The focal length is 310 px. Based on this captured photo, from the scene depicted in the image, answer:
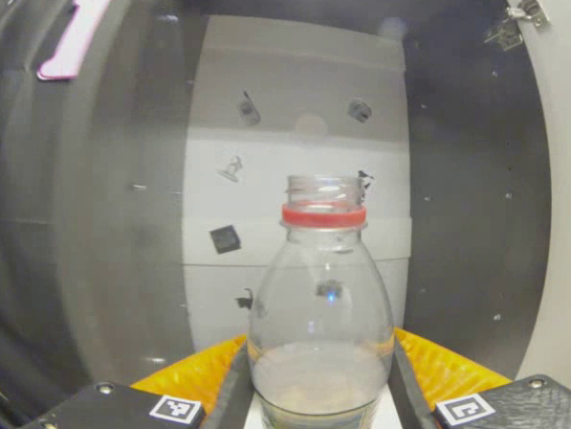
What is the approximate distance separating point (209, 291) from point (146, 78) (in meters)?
0.334

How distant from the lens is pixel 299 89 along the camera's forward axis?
443 millimetres

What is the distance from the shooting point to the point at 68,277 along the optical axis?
0.396ft

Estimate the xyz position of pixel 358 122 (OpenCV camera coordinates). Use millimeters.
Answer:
(115, -168, 459)

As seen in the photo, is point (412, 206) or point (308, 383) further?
point (412, 206)

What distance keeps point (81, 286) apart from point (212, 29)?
477 millimetres

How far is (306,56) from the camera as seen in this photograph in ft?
1.448

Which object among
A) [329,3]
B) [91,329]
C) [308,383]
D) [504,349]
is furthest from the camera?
[329,3]

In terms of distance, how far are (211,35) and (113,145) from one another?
378mm

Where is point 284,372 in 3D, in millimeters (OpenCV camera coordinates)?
(-2, 70, 105)

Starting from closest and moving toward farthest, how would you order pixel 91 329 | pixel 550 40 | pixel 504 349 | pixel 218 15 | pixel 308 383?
pixel 308 383
pixel 91 329
pixel 550 40
pixel 504 349
pixel 218 15

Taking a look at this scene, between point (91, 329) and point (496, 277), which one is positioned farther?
point (496, 277)

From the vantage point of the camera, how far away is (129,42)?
141mm

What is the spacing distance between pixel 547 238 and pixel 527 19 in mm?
263

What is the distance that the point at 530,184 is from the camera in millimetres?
236

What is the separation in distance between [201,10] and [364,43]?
296 mm

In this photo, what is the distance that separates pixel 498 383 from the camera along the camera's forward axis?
2.75 inches

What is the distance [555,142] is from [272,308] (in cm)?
28.9

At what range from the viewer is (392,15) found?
13.97 inches

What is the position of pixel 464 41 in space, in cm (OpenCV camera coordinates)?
(23.9, -26.3, 29.8)

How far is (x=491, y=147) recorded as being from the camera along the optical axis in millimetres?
290

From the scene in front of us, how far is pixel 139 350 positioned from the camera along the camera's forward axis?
0.185 metres

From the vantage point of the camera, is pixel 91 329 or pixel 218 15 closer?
pixel 91 329
